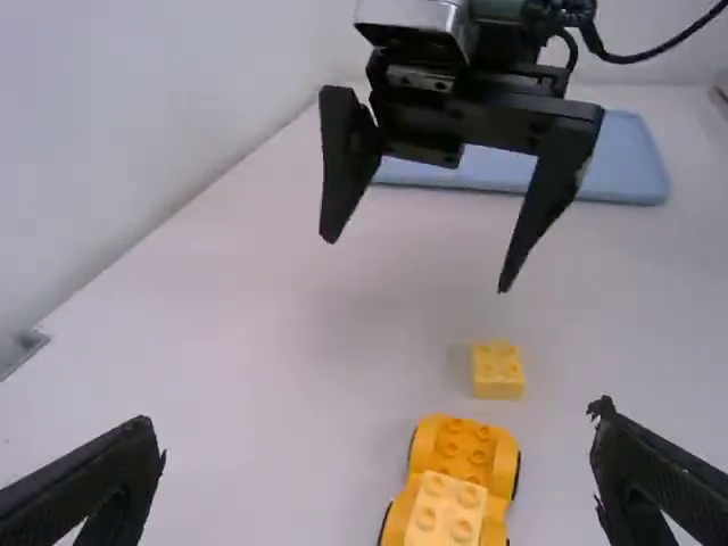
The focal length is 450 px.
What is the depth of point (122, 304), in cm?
40.8
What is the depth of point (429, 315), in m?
0.366
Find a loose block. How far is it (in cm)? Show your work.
Pixel: (499, 371)
Opposite edges: (496, 340), (499, 399)
Size in pixels = sqrt((499 - 496)^2 + (399 - 340)^2) = 59 px
Real size: about 4.1 cm
Distance from the camera = focal length * real size / size in pixels = 450 * 4.1 / 59 = 31.3 cm
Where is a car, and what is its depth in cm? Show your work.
Pixel: (465, 447)
Opposite edges: (405, 478), (514, 496)
Size in pixels = sqrt((514 - 405)^2 + (496 - 478)^2) = 110 px
Real size: about 5.6 cm
Distance from the camera = focal length * real size / size in pixels = 450 * 5.6 / 110 = 22.9 cm
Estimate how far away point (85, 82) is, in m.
0.429
